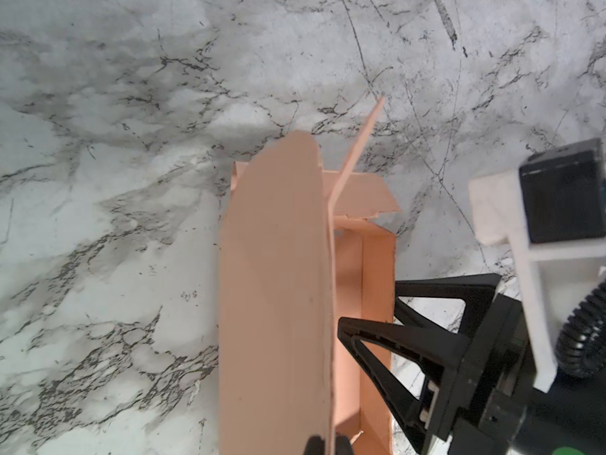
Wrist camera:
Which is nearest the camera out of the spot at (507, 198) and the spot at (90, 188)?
The spot at (507, 198).
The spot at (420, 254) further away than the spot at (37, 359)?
Yes.
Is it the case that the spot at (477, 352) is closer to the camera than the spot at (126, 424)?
Yes.
